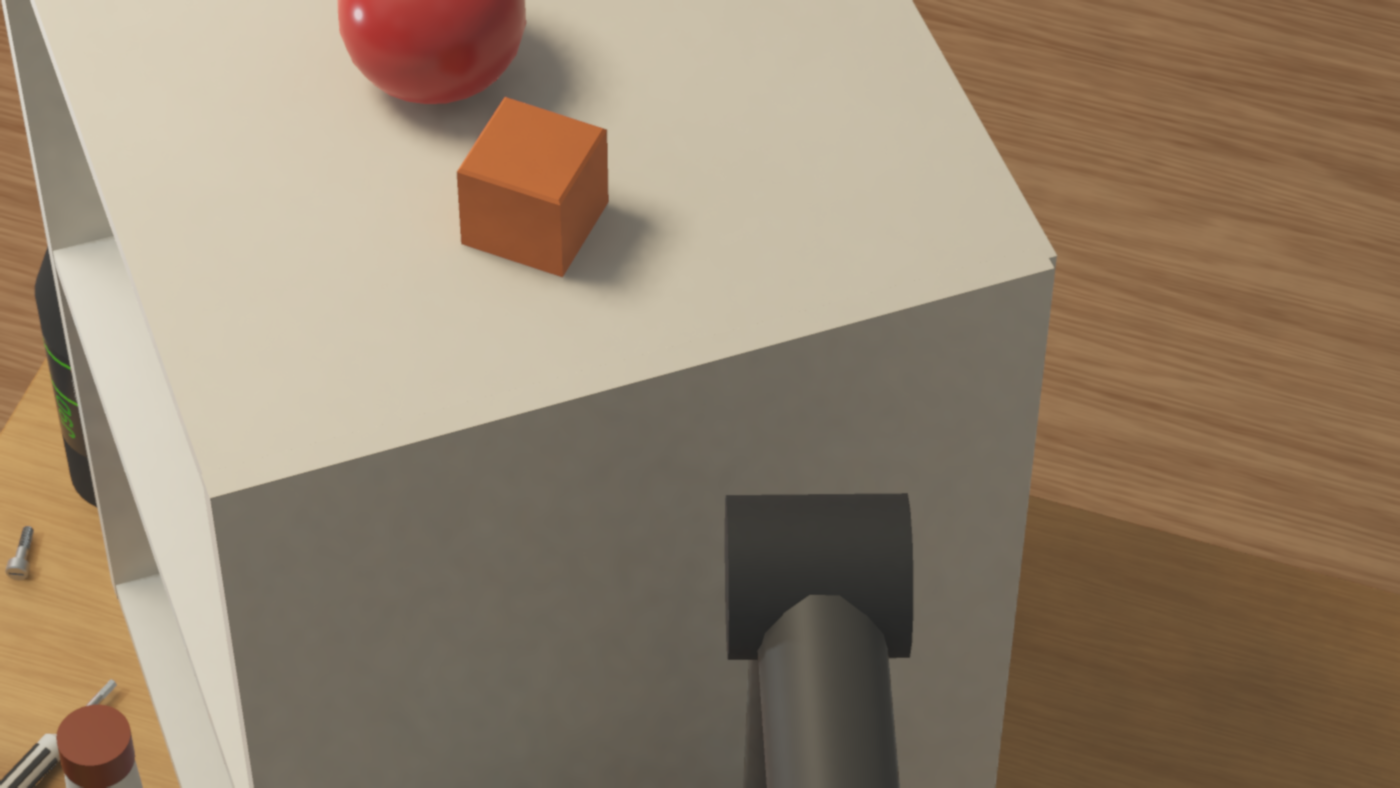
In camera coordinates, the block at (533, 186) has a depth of 1.3 m.
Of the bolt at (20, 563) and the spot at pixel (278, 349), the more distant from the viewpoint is the bolt at (20, 563).
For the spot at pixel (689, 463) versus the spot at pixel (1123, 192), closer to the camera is the spot at pixel (689, 463).
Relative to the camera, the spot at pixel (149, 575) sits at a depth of 1.9 m.
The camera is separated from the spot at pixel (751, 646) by 1.2 m.
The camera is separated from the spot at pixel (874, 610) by 1.2 m.
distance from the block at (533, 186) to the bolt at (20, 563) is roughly 0.6 m
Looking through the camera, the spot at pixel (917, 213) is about 1.3 m away.
